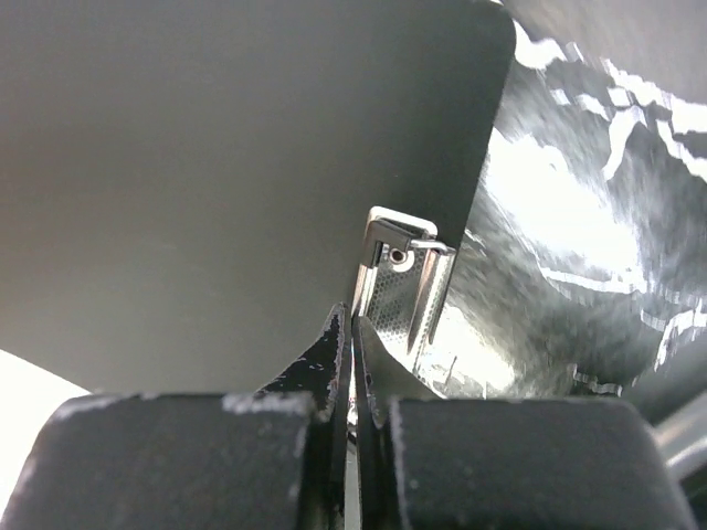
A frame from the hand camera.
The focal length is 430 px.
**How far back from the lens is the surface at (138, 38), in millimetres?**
184 millimetres

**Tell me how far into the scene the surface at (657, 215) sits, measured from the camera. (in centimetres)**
16.8 centimetres

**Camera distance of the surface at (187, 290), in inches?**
9.0 inches

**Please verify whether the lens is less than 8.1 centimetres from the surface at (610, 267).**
No

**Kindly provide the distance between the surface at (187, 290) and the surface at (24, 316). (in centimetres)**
11.8 centimetres

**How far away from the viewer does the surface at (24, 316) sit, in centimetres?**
26.0 centimetres

